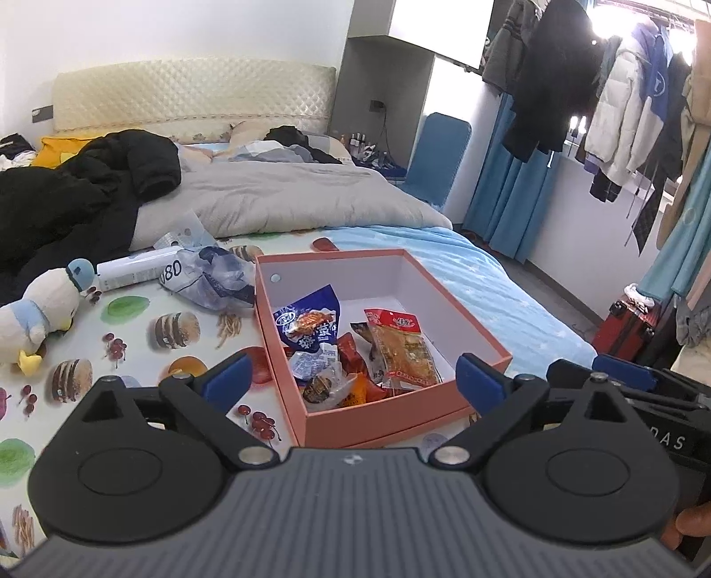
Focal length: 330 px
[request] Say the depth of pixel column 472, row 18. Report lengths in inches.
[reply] around 60.3 in
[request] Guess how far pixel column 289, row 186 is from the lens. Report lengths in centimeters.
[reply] around 103.8 cm
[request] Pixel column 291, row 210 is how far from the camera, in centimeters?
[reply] around 89.9 cm
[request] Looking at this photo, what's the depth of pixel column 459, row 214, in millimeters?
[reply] around 2560 mm
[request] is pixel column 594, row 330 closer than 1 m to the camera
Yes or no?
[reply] no
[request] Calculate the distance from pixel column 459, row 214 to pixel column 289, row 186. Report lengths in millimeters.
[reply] around 1863 mm
